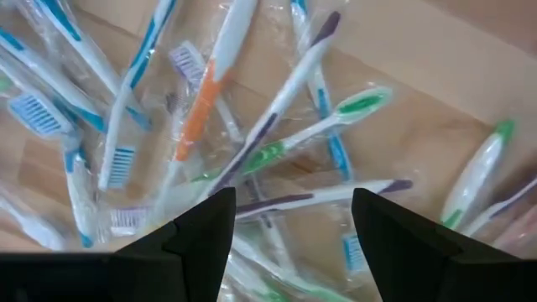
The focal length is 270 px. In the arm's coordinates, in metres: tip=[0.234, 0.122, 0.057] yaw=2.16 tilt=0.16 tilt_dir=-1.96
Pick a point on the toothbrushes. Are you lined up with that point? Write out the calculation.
Toothbrushes: at (251, 143)
Where the gripper would land: (294, 158)
Error right in the picture ~ -0.027 m
Error up in the picture ~ 0.010 m
Picture right, in the arm's axes = (cos(yaw), sin(yaw)) = (cos(2.16), sin(2.16)) = (-0.556, 0.831)
Picture up, in the arm's axes = (-sin(yaw), cos(yaw)) = (-0.831, -0.556)
Move = error right * picture right + error up * picture up = -0.027 * (-0.556, 0.831) + 0.010 * (-0.831, -0.556) = (0.007, -0.028) m
Target = tip + move = (0.234, 0.122) + (0.007, -0.028) = (0.241, 0.094) m
Distance to move = sqrt(0.007**2 + (-0.028)**2) = 0.029 m
Lined up (within 0.02 m)? 0.029 >= 0.02, so no
